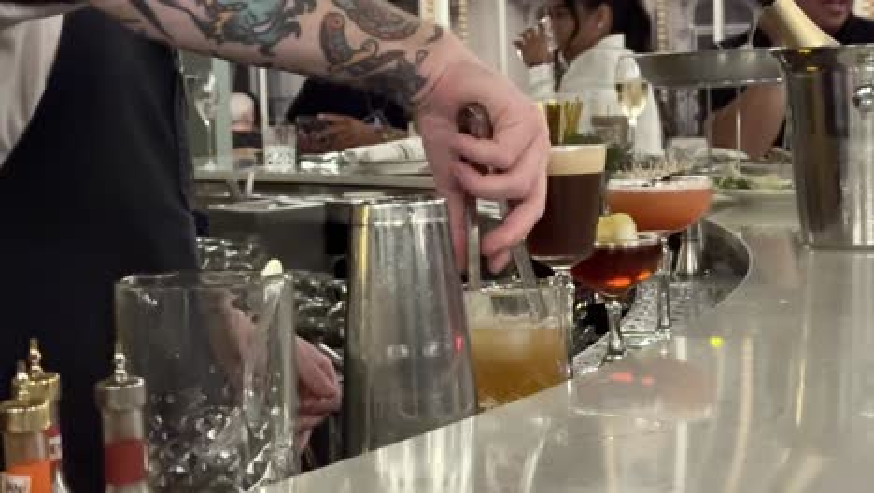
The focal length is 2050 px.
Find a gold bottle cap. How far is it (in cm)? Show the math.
Position in the image: (120, 387)
Edges: (118, 344), (122, 409)
Size in pixels = √((122 − 118)² + (409 − 344)²) = 65 px
Actual size ≈ 4.3 cm
Distance from the camera = focal length × actual size / size in pixels = 2050 × 4.3 / 65 = 135.6 cm
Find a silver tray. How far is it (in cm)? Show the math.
Position in the image: (710, 68)
Edges: (641, 70), (779, 68)
Size in pixels = √((779 − 641)² + (70 − 68)²) = 138 px
Actual size ≈ 19.7 cm
Distance from the camera = focal length × actual size / size in pixels = 2050 × 19.7 / 138 = 292.6 cm
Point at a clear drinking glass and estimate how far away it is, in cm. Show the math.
Position in the image: (518, 340)
Edges: (507, 402), (525, 290)
Size in pixels = √((525 − 507)² + (402 − 290)²) = 113 px
Actual size ≈ 9.5 cm
Distance from the camera = focal length × actual size / size in pixels = 2050 × 9.5 / 113 = 172.3 cm
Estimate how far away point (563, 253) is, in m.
1.90
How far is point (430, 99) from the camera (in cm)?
167.8
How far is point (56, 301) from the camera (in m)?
2.03
